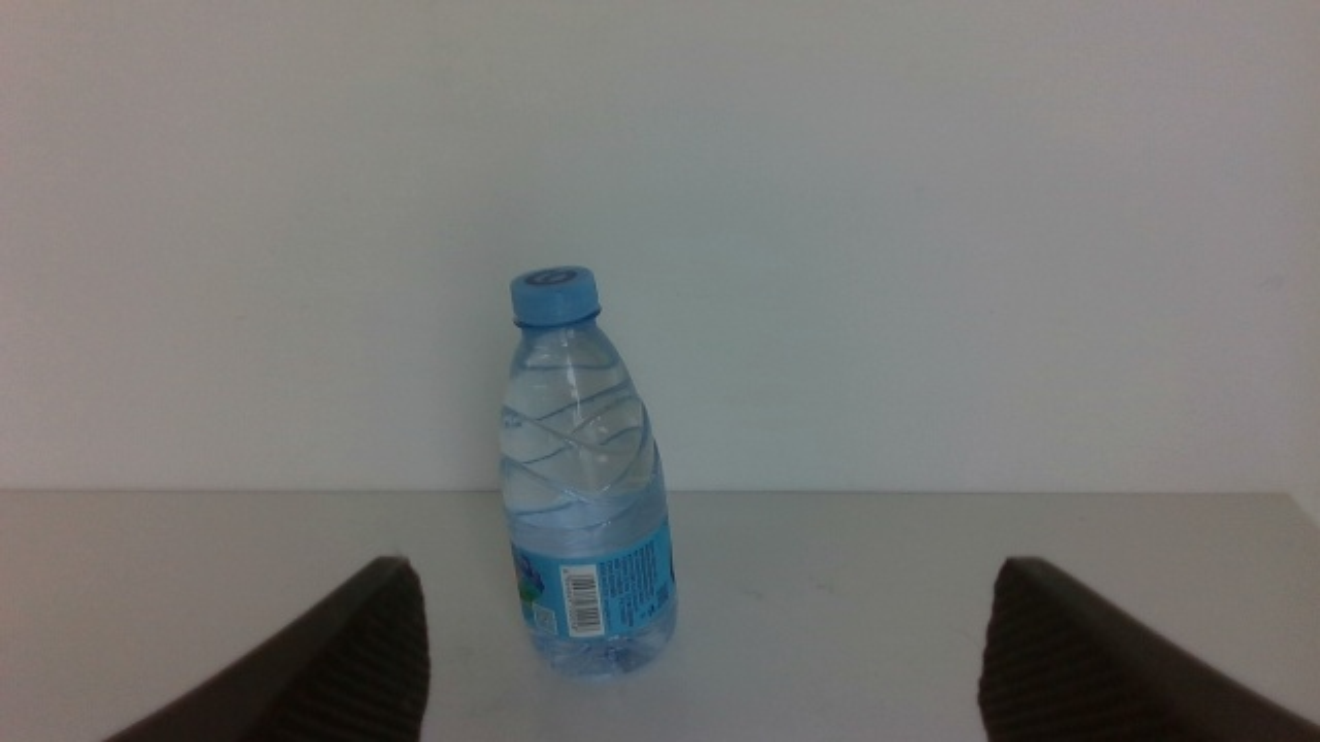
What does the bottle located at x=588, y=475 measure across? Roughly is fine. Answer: 7 cm
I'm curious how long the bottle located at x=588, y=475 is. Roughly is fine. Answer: 17 cm
